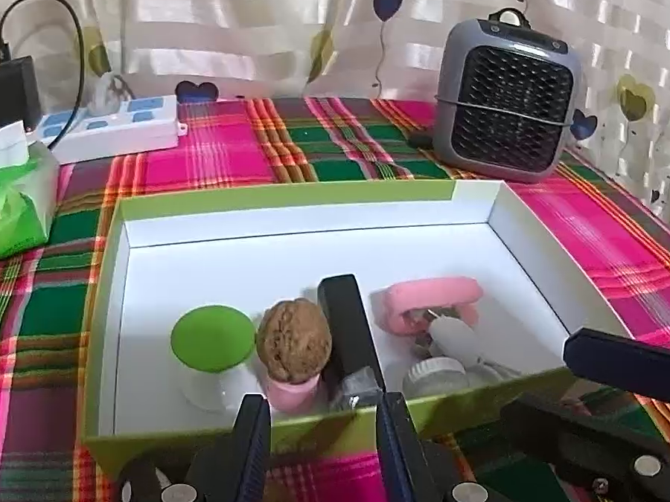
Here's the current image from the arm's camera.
To pan the camera from the grey portable heater toward the brown wrinkled walnut, which way should it turn, left or right?
Left.
If the grey portable heater gets towed away from the middle of the image, which side goes first, left or right?
Right.
Turning the image 90 degrees counterclockwise, in which half would the round green-topped white stand @ (209, 341) land, bottom or top?
Bottom.
If this photo were mirrored side-to-side, on which side of centre would the round green-topped white stand @ (209, 341) be: left or right?
Right.
